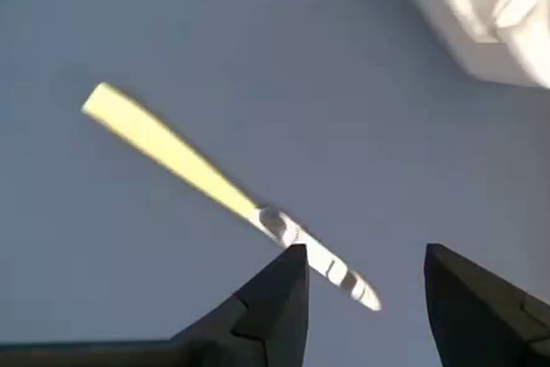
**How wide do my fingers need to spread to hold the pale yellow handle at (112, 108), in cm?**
1.9 cm

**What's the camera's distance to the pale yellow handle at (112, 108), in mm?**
230 mm

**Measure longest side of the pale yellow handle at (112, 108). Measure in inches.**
4.4 in

